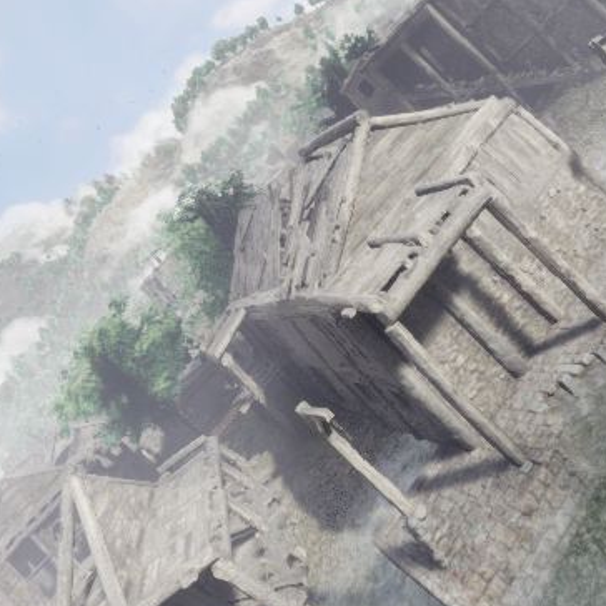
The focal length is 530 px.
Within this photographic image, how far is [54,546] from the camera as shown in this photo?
32620mm

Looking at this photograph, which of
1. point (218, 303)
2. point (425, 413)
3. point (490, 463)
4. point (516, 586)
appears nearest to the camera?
point (516, 586)

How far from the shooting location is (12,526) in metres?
41.1

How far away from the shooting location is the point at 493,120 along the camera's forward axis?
16.8 meters

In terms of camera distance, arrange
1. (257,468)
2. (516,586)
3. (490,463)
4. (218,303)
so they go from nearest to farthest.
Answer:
(516,586) → (490,463) → (257,468) → (218,303)

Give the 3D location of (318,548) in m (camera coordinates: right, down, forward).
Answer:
(0.50, 8.31, 19.36)

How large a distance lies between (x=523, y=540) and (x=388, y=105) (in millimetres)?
25856

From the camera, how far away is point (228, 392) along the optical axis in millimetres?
26564

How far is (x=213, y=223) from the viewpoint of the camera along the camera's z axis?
35.0 metres

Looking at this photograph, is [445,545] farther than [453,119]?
No

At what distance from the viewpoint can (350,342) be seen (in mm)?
15489

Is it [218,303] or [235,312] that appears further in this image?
[218,303]

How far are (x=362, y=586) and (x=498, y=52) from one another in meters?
27.8

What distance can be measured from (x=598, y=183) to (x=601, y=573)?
11798 mm

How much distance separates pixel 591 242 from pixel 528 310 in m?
3.46

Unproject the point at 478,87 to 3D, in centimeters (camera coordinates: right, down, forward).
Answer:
(976, -1213, 2903)

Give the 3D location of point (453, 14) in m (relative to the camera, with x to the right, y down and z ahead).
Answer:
(8.62, -16.66, 29.37)

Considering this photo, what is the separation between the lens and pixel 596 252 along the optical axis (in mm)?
17466

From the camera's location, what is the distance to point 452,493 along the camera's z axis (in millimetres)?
14547

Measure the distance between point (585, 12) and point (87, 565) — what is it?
35.1 m

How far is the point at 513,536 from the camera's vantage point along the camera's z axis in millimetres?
12344

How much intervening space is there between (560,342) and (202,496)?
1223 cm

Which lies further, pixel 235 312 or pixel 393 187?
pixel 235 312
